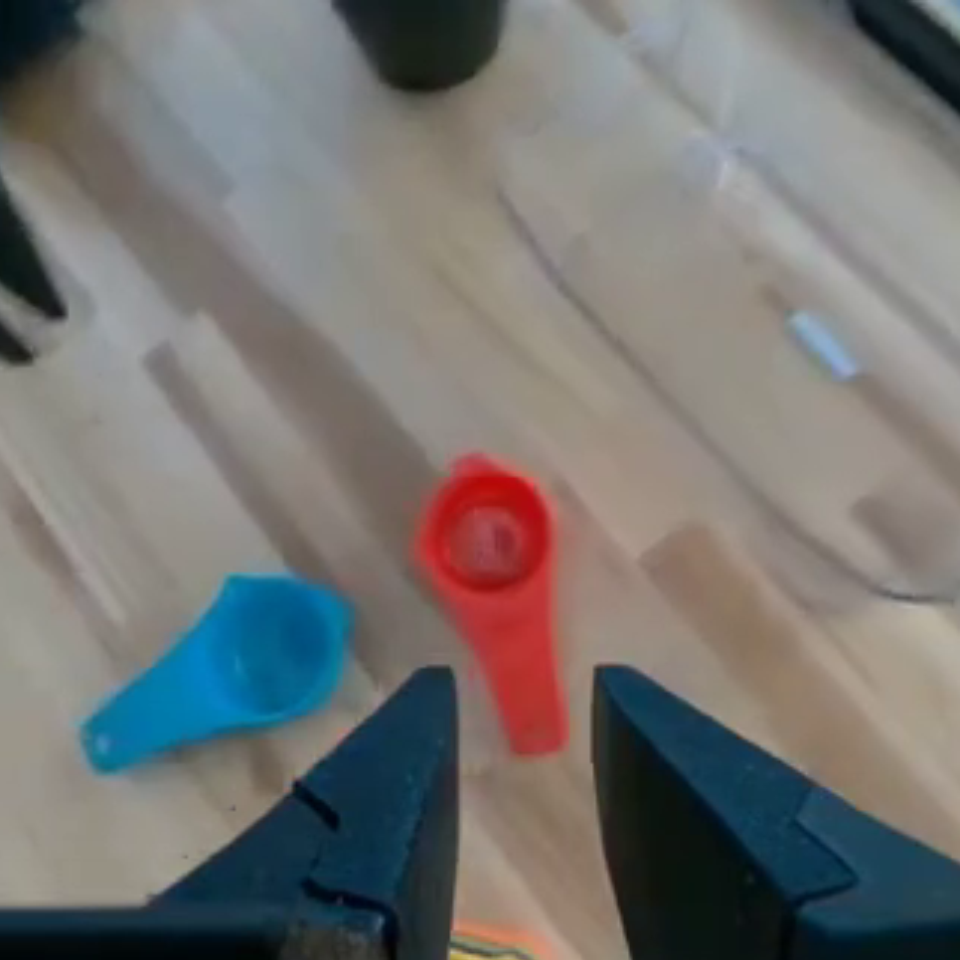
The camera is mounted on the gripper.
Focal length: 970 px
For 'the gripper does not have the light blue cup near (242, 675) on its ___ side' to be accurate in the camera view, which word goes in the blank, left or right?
Right

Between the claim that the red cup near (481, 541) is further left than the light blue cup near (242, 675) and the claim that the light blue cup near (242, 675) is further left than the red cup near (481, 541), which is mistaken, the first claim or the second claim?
The first claim

